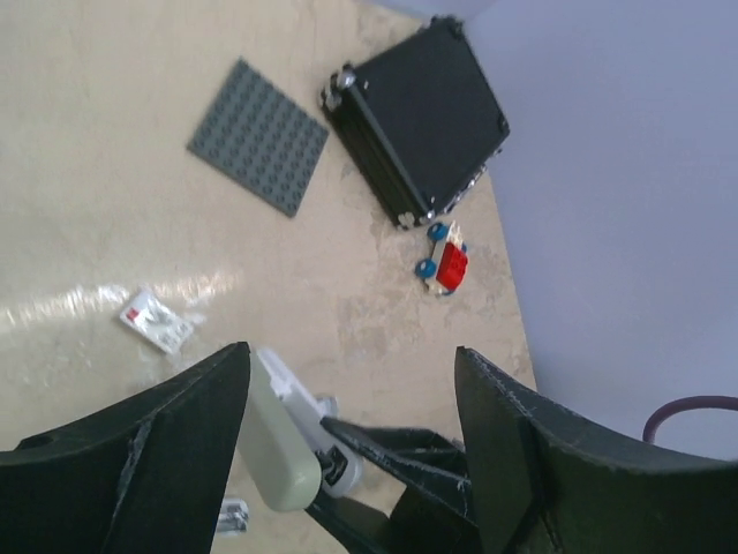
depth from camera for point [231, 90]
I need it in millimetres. approx. 462 millimetres
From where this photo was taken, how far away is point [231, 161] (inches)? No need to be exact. approx. 18 inches
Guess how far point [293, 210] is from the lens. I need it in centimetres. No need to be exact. approx. 49 centimetres
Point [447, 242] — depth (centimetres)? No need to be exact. approx. 63 centimetres
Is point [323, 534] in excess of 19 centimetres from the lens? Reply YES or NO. YES
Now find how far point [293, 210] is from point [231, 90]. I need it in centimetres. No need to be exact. approx. 14 centimetres
